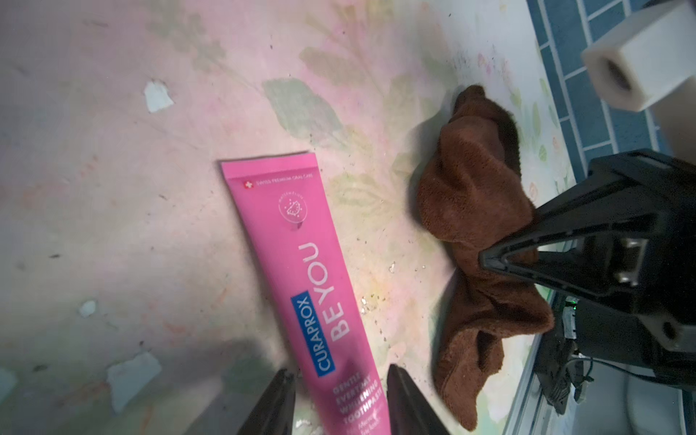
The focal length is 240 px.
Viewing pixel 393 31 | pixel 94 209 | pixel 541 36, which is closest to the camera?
pixel 94 209

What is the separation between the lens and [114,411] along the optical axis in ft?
0.255

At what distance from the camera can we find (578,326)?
0.290 meters

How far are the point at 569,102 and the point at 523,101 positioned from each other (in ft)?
0.723

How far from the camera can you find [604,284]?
0.443 feet

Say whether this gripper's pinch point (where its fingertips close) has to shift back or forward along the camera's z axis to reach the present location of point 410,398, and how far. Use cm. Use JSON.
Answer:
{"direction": "back", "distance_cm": 2.2}

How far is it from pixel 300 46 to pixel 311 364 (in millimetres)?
147

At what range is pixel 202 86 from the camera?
10.2cm

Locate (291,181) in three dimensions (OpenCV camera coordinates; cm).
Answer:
(-2.2, -1.9, 10.8)

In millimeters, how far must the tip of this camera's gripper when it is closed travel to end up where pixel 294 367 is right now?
28

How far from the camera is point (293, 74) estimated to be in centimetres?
12.7

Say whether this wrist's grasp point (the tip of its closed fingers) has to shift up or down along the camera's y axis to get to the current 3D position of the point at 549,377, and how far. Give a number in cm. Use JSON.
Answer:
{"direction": "down", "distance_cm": 9.9}

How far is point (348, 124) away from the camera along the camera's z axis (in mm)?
143

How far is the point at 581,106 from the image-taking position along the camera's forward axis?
0.439 metres

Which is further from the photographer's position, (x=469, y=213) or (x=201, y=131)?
(x=469, y=213)

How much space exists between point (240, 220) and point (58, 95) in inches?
2.60

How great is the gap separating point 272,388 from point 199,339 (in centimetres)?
3.4

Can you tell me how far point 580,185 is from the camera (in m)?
0.145

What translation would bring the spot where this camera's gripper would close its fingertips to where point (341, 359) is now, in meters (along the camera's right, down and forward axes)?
(0.000, 0.000, 0.005)

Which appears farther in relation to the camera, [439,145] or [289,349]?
[439,145]

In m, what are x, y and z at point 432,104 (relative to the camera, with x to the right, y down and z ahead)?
(0.073, -0.094, 0.197)

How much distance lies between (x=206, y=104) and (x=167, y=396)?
10.5 cm

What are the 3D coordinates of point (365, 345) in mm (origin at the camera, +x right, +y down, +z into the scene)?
(11, 49, 109)

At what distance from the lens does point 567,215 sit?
5.30 inches

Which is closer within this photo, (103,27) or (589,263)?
(103,27)

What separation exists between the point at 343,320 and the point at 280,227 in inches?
1.80

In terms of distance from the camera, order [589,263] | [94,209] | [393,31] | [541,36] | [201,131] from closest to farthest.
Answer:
[94,209] → [201,131] → [589,263] → [393,31] → [541,36]
